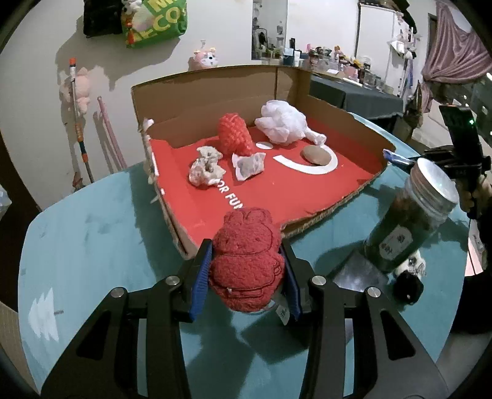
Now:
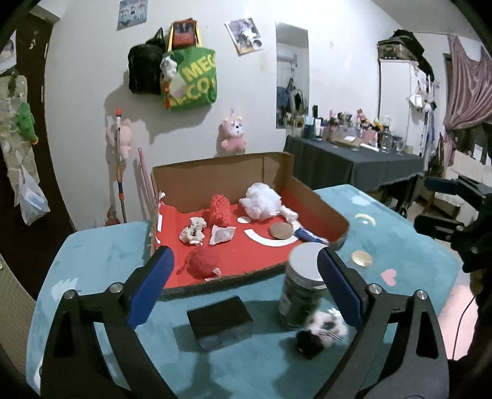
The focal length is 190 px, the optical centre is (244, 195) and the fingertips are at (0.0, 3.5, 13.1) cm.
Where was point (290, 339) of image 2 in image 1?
[389, 288]
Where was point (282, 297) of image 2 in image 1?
[395, 233]
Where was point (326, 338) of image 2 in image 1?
[418, 276]
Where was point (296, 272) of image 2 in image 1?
[433, 190]
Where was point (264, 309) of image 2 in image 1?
[345, 258]
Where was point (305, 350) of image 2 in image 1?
[411, 295]
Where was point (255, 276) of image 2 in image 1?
[327, 214]
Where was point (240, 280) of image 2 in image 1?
[312, 224]
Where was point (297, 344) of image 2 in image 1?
[393, 291]
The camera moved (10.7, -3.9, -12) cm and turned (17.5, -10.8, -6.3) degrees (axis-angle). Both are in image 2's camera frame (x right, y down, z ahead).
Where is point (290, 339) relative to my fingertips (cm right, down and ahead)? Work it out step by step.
In image 1: (389, 288)
Lens distortion: too large to triangulate
Depth by eye ~ 20.1 cm
Right of the camera ~ 6.3 cm
Down from the camera ~ 19.9 cm
From the fingertips = (right, down, depth) - fingertips = (6.3, 19.9, 20.1) - (0.0, 3.5, 13.1) = (6.3, 16.4, 7.0) cm
Would the fingertips close on that exact spot? no
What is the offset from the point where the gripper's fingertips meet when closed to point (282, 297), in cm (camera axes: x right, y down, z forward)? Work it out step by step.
In image 1: (395, 233)
Lens distortion: too large to triangulate
Depth by eye ~ 20.3 cm
Right of the camera ~ 4.6 cm
Down from the camera ~ 12.3 cm
From the fingertips = (right, down, depth) - fingertips = (4.6, 12.3, 20.3) - (0.0, 3.5, 13.1) = (4.6, 8.8, 7.2) cm
Would the fingertips close on that exact spot? no
